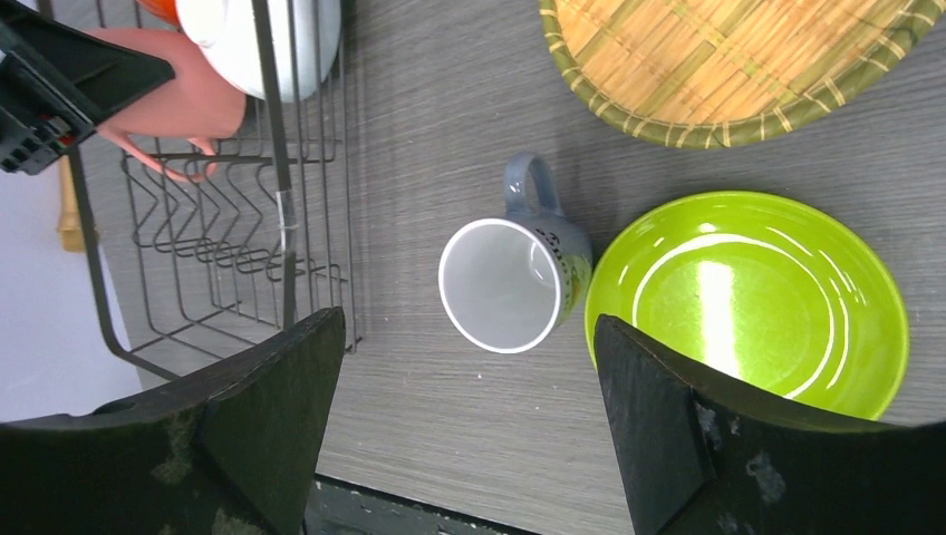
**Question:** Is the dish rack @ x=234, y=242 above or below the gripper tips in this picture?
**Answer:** above

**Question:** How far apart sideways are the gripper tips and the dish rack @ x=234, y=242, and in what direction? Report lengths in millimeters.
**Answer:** 247 millimeters left

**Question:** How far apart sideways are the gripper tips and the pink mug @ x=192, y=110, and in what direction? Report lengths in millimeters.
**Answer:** 213 millimeters left

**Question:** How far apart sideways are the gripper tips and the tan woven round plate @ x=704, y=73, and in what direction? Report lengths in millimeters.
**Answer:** 117 millimeters right

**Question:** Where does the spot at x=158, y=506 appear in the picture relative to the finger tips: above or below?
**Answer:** below

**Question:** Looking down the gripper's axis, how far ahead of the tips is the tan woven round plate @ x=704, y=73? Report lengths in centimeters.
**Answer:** roughly 14.5 centimeters

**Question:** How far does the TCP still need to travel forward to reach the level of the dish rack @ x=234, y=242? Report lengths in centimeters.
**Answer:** roughly 25.4 centimeters

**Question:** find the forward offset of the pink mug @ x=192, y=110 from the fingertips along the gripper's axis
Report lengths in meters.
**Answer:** roughly 0.241 meters

